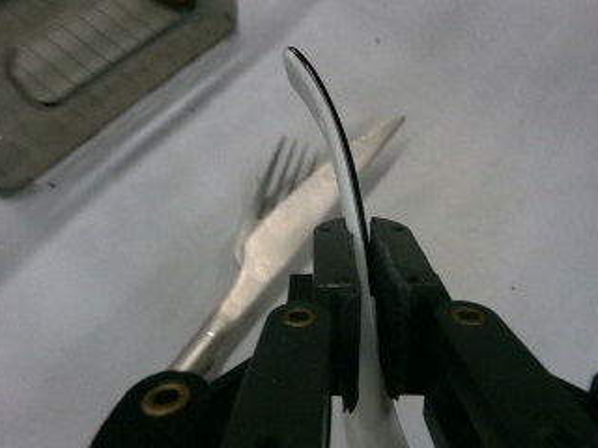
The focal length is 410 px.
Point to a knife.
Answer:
(359,154)

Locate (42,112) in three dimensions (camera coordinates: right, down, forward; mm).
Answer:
(-100, -43, 164)

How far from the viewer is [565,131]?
0.768ft

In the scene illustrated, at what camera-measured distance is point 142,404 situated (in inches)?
2.19

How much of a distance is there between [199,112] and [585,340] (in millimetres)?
221

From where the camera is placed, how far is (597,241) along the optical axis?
0.21 m

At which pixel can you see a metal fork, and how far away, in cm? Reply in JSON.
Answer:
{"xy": [279, 178], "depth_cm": 20.1}

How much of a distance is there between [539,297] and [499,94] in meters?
0.12

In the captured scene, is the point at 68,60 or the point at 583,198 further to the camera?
the point at 583,198

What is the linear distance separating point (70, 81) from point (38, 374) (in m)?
0.11

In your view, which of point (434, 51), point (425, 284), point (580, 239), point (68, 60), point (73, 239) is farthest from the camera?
point (434, 51)

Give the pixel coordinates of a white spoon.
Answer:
[327,103]

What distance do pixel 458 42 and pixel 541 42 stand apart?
0.06m

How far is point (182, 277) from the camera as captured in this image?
178mm

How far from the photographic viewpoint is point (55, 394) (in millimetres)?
156

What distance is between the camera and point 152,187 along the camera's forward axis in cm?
19.2

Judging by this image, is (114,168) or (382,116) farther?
(382,116)

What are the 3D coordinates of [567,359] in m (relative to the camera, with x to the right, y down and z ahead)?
(0.126, 0.064, 0.181)

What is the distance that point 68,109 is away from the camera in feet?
0.57

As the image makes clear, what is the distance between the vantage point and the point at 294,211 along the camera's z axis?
176 mm
